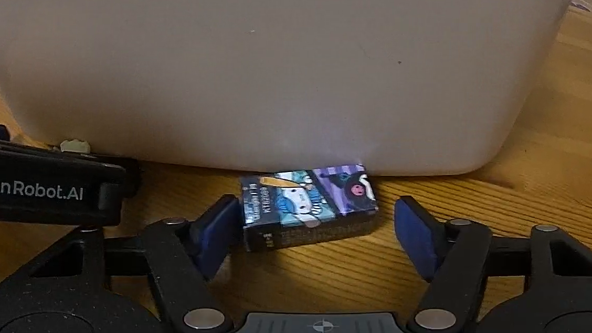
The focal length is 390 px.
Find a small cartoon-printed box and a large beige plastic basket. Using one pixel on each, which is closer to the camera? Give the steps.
Small cartoon-printed box: pixel (326, 204), depth ~ 13.2 cm
Large beige plastic basket: pixel (244, 14), depth ~ 11.1 cm
Comparison: 11.1 < 13.2
Closer to the camera: large beige plastic basket
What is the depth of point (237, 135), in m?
0.151
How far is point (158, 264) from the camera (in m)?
0.074
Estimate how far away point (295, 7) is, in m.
0.109
